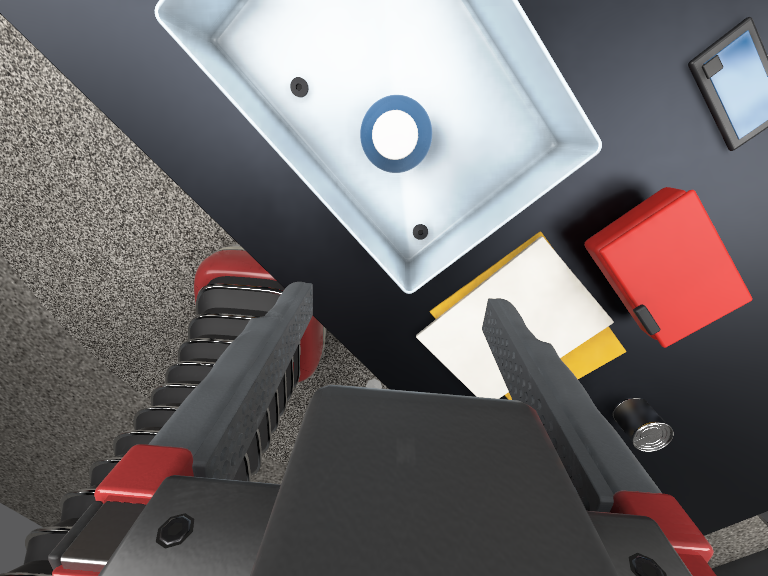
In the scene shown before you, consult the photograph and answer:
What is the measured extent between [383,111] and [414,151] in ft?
0.138

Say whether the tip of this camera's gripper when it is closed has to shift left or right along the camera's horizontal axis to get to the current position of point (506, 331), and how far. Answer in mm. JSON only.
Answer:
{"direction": "right", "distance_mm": 40}

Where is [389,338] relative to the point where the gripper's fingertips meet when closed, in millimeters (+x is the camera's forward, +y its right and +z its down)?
(421, 2, 74)

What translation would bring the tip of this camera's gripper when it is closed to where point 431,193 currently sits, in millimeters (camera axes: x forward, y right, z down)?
(323, 58, -138)

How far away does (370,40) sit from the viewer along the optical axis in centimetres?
42.5

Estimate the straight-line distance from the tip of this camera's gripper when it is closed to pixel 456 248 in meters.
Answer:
0.285

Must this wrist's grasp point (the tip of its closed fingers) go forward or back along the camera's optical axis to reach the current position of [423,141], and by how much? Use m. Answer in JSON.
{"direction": "forward", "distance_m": 0.154}

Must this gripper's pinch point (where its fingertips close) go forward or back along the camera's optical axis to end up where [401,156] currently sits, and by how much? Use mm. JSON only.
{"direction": "forward", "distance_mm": 99}

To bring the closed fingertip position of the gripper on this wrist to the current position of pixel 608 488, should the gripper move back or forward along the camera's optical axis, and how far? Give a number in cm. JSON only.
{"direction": "back", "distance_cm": 9.3}

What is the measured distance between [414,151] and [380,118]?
0.215ft

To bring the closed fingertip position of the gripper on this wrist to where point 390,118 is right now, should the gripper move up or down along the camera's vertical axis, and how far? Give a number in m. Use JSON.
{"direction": "up", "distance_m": 0.131}

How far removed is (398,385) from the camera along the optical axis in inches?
24.64

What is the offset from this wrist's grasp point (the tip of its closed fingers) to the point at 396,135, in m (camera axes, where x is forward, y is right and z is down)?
(0.094, 0.002, -0.120)

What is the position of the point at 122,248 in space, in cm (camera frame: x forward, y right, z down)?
(145.7, -106.5, -16.1)

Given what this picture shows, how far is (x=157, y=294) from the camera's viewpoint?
153.3cm

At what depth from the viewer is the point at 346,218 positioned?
0.420 meters

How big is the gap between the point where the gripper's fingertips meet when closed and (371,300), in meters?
0.396

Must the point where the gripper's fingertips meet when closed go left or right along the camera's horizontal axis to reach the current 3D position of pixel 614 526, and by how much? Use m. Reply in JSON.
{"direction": "right", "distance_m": 0.029}

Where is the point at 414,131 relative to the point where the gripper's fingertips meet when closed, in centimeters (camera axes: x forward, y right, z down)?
(9.2, 1.5, -12.3)

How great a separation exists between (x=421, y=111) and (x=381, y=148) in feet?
0.286
